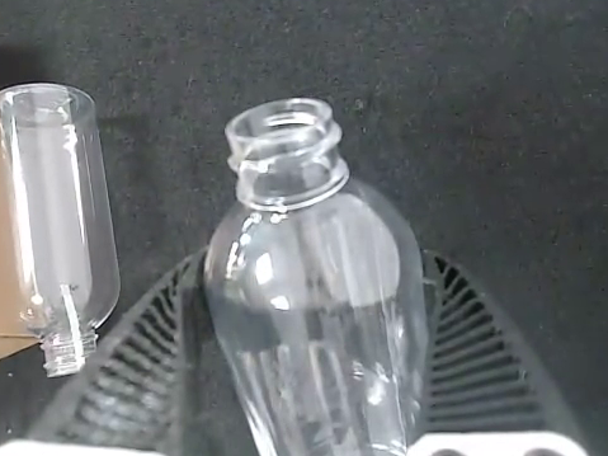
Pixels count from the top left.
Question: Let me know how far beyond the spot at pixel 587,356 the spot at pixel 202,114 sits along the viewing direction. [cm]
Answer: approximately 4.8 cm

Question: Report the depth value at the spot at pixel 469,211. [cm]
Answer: approximately 21.8 cm

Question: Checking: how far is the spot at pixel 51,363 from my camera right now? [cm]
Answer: approximately 21.3 cm

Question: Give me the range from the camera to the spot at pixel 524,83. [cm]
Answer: approximately 22.3 cm

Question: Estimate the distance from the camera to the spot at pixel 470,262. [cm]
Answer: approximately 21.5 cm

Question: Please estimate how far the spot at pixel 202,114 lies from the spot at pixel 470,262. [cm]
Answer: approximately 12.7 cm

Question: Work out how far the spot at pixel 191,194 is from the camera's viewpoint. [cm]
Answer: approximately 24.3 cm

